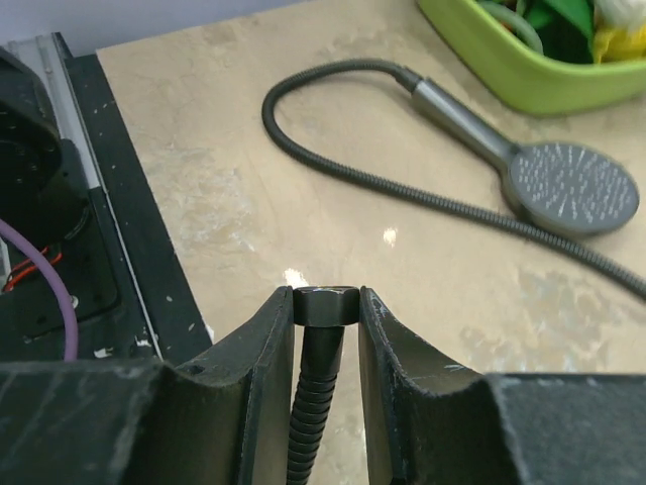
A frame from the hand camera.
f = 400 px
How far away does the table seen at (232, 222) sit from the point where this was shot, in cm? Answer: Its depth is about 36.6cm.
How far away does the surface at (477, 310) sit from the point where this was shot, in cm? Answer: Its depth is about 33.4cm.
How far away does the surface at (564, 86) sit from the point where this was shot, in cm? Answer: Its depth is about 40.9cm.
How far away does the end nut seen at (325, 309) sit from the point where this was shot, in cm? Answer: Its depth is about 13.5cm.
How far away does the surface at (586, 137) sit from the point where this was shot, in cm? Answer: Its depth is about 45.3cm.
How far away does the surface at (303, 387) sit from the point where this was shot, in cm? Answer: Its depth is about 14.4cm.
